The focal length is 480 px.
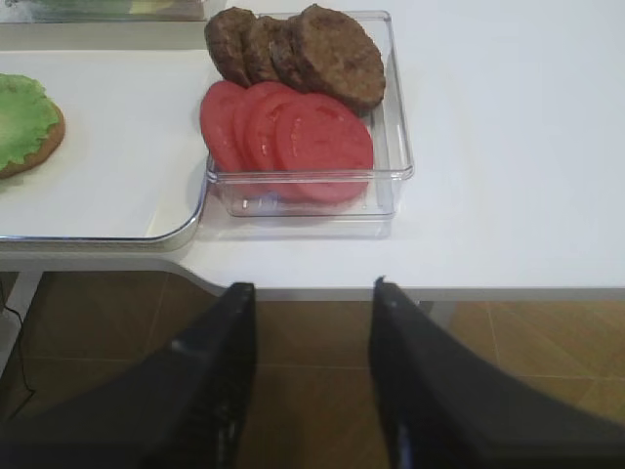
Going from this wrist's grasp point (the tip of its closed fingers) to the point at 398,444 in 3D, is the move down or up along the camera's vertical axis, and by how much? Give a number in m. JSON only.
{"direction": "down", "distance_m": 0.018}

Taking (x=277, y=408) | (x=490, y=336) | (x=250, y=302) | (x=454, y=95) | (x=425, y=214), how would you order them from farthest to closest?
(x=490, y=336) → (x=277, y=408) → (x=454, y=95) → (x=425, y=214) → (x=250, y=302)

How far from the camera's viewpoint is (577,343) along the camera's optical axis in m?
1.180

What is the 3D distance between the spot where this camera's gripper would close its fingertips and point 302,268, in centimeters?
19.4

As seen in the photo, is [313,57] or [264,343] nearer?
[313,57]

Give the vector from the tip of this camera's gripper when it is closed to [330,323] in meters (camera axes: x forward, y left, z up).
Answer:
(1.104, -0.040, -0.243)

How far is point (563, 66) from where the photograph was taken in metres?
0.437

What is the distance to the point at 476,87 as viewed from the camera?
1.389 feet

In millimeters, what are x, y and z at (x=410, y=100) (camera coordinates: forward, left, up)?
(417, -83, 104)

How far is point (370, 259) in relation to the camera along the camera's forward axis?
0.319m

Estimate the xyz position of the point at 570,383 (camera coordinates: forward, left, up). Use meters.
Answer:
(1.123, -0.597, -0.382)

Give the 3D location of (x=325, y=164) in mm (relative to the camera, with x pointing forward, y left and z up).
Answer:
(335, -7, 39)

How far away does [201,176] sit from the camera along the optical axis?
14.36 inches

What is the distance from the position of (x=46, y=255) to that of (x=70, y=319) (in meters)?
1.065

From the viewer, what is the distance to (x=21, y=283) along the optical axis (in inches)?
49.90

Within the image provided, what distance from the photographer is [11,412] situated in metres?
1.107

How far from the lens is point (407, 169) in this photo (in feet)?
0.979

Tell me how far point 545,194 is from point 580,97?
123 millimetres

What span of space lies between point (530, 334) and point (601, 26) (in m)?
0.901

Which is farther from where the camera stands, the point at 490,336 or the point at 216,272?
the point at 490,336

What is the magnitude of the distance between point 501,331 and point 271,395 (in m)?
0.589

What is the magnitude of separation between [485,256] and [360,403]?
88.6cm

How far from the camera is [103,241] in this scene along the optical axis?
30.1 centimetres

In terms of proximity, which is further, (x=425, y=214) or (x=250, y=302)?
(x=425, y=214)

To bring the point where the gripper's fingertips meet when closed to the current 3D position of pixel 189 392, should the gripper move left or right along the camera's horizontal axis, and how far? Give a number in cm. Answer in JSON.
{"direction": "left", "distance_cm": 1.7}

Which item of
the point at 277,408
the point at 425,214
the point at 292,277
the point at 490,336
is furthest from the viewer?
the point at 490,336

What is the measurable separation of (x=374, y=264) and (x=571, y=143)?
196 mm
